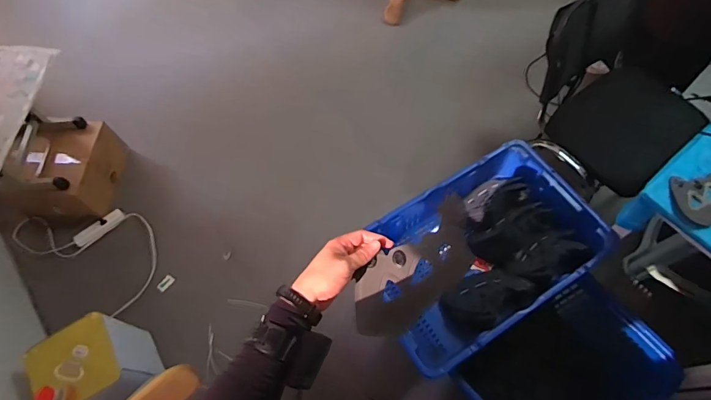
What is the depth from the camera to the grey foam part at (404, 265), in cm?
62.0
